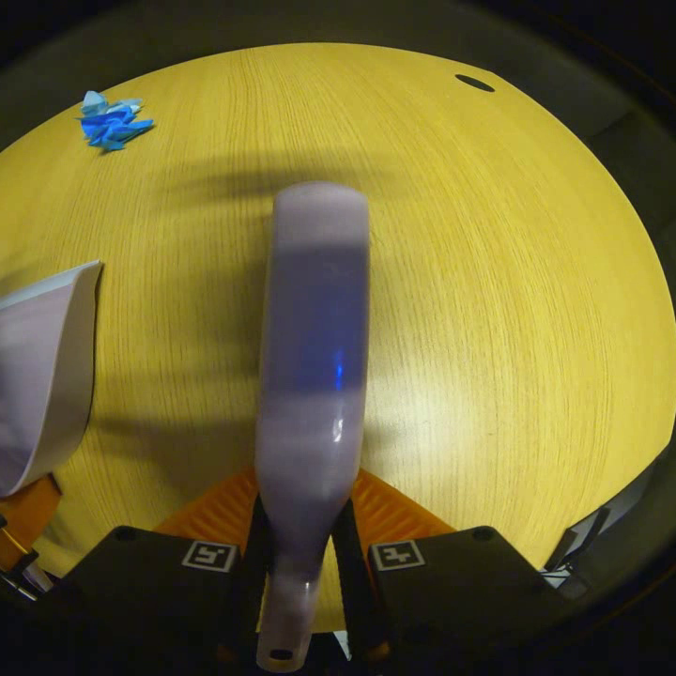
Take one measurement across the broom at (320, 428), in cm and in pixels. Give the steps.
True size ≈ 3.6 cm
Edges: (257, 424), (361, 431)
Size in the image = sqrt((361 - 257)^2 + (431 - 424)^2) = 104 px
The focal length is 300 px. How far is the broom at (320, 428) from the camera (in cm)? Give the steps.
Depth = focal length * true size / size in the image = 300 * 3.6 / 104 = 10.4 cm
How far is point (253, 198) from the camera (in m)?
0.160
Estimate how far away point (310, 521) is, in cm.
9.6
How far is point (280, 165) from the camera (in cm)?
16.2
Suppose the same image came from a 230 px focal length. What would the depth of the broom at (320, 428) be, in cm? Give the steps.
Depth = focal length * true size / size in the image = 230 * 3.6 / 104 = 8.0 cm
